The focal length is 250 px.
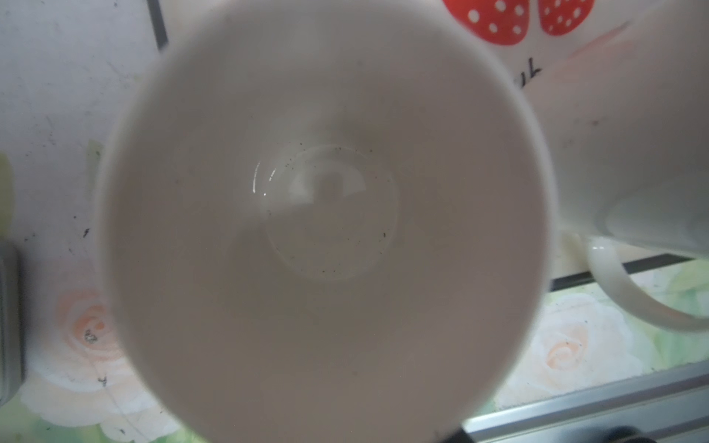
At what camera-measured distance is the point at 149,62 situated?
12.4cm

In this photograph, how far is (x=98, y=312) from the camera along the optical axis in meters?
0.13

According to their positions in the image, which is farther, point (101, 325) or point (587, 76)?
point (101, 325)

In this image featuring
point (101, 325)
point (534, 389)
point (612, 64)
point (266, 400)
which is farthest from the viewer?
point (534, 389)

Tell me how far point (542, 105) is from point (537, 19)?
0.200ft

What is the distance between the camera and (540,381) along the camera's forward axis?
0.16 meters

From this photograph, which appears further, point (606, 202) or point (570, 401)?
point (570, 401)

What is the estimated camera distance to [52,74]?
0.12 m

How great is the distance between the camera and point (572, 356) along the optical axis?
156 mm

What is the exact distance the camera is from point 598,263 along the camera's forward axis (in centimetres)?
12.2

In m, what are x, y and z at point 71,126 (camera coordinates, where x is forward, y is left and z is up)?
(0.124, 0.137, 0.041)

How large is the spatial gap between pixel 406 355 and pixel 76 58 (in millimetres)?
191

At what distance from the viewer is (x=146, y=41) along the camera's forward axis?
0.12 m

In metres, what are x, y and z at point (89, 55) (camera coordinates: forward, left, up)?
(0.122, 0.125, 0.072)

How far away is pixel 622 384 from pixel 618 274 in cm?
9.9

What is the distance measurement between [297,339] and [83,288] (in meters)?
0.13

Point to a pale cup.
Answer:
(326,268)

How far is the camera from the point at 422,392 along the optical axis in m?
0.06
